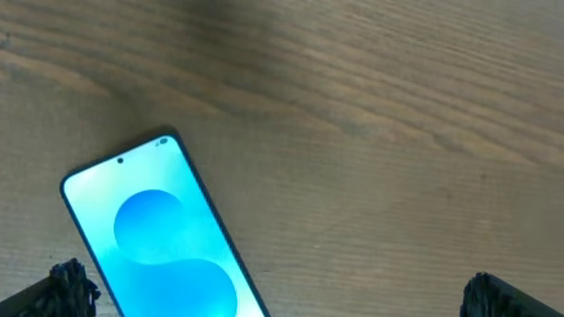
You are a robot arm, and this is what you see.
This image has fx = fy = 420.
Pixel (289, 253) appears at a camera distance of 28.4 cm.
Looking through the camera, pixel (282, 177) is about 29.2 cm away.
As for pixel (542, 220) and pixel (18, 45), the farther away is pixel (542, 220).
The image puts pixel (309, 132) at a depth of 30.3 cm.
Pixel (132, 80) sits 27.3 cm from the camera.
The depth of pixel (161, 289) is 24.9 cm.
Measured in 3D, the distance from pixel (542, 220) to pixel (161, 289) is 30.9 cm.
